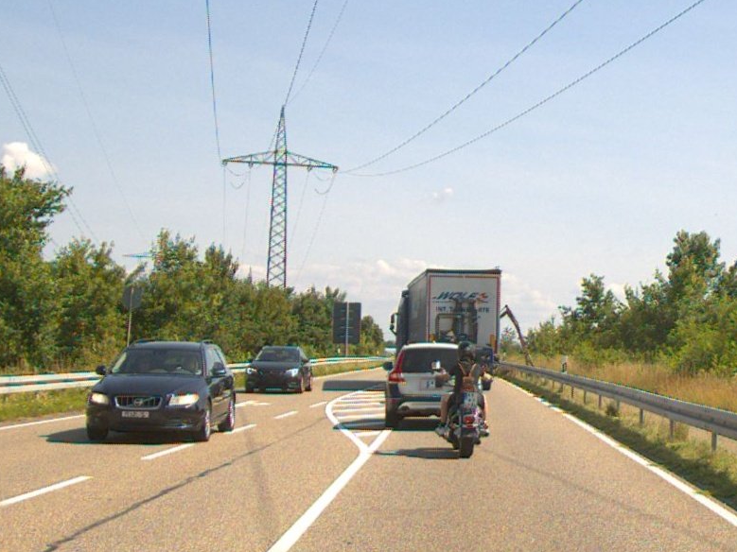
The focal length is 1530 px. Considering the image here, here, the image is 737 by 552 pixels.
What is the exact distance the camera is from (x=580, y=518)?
43.4 ft

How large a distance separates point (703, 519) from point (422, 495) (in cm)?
325

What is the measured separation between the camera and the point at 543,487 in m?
16.3

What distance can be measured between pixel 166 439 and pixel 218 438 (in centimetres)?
80

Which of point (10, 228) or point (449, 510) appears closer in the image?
point (449, 510)

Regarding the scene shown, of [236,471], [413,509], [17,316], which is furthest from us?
[17,316]

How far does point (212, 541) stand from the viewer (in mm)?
11785

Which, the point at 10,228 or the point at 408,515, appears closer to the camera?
the point at 408,515

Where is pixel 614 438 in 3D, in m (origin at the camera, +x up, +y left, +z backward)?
(-2.58, -4.11, -25.21)

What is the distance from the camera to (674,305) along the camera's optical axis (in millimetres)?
77430

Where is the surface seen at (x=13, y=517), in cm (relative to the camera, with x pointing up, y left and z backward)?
(-198, 302, -1337)

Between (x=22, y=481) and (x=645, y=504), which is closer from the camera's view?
(x=645, y=504)

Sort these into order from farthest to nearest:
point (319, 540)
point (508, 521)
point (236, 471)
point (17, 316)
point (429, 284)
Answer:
point (429, 284) > point (17, 316) > point (236, 471) > point (508, 521) > point (319, 540)

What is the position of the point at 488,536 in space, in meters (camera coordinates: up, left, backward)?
(-1.98, -0.96, -12.10)

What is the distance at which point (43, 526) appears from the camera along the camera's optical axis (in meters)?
12.8

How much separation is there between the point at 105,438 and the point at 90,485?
8148 millimetres

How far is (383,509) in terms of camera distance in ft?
45.9

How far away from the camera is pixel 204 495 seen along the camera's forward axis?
15.3 metres

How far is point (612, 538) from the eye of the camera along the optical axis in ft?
39.2

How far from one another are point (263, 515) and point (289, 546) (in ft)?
7.27

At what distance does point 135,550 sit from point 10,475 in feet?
21.9

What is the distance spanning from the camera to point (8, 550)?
1125 cm

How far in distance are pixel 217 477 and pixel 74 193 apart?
29.1 m
